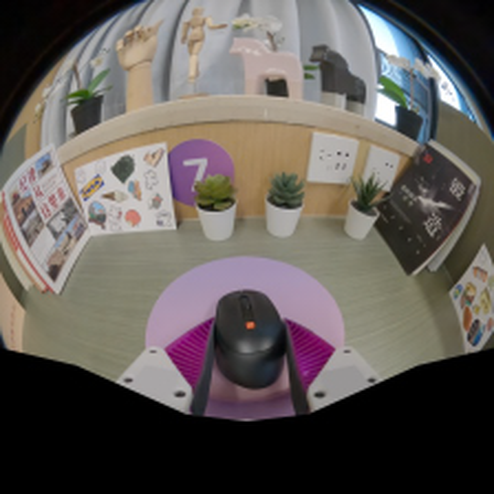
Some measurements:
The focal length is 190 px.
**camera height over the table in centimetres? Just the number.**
20.6

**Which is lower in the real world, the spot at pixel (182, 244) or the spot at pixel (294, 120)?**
spot at pixel (182, 244)

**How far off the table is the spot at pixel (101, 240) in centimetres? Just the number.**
0.0

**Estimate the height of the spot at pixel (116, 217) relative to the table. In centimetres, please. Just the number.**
3.4

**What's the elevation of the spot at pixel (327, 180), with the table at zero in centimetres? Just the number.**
8.2

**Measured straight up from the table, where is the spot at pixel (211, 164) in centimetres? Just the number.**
10.4

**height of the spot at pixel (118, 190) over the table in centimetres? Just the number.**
8.5

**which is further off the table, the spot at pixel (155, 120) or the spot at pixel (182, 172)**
spot at pixel (155, 120)

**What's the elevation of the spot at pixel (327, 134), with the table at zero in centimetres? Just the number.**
16.5

